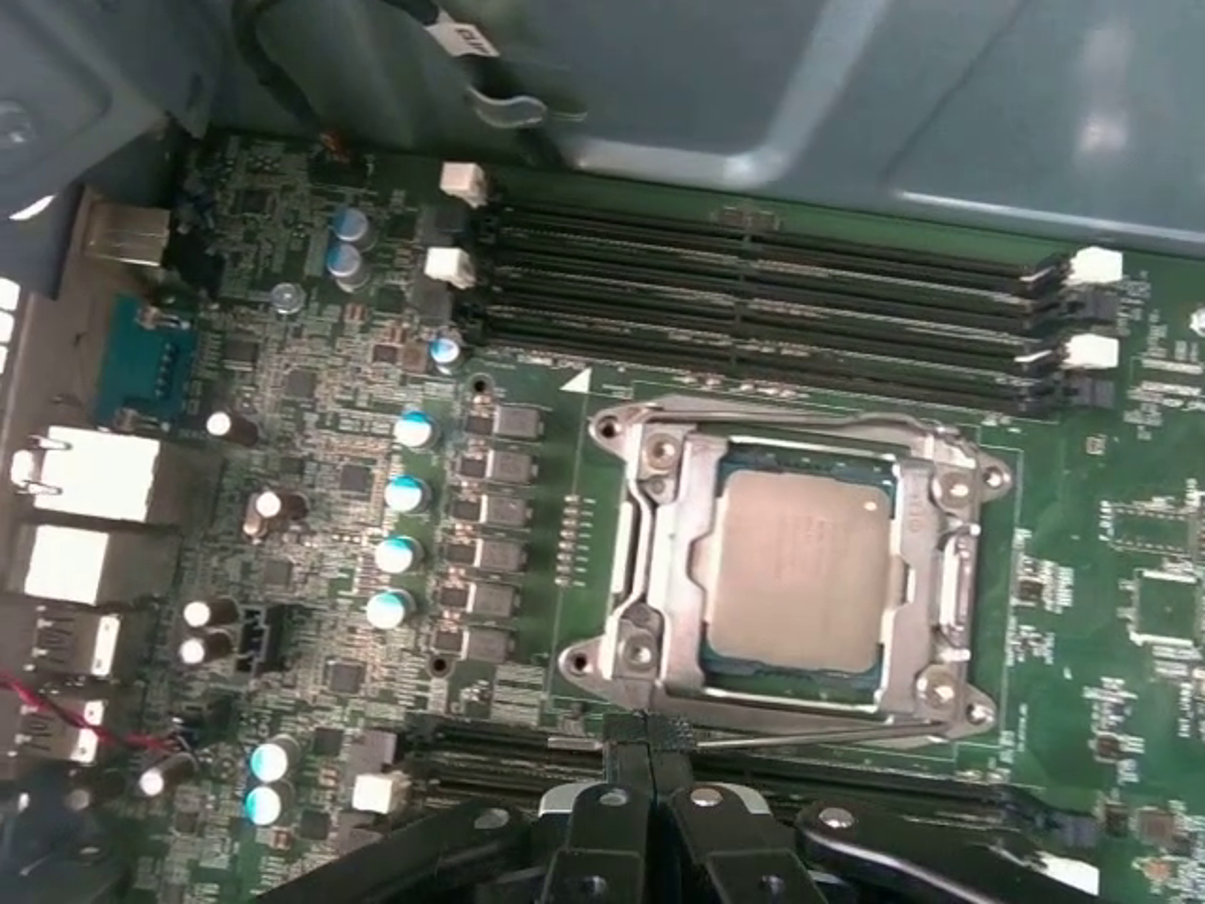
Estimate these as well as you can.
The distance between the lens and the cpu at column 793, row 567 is 0.172 m.
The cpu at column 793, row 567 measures 0.046 m across.
